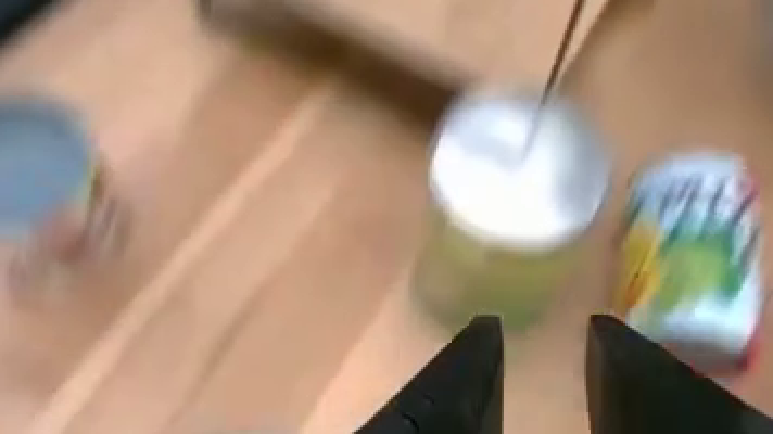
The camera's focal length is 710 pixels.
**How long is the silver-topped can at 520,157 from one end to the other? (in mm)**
92mm.

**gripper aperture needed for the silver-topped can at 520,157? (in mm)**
57mm.

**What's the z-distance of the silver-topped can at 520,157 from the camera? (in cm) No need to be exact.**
26cm.

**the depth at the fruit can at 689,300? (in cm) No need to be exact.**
28cm.

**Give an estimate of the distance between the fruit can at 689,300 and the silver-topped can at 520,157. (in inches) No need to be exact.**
4in.

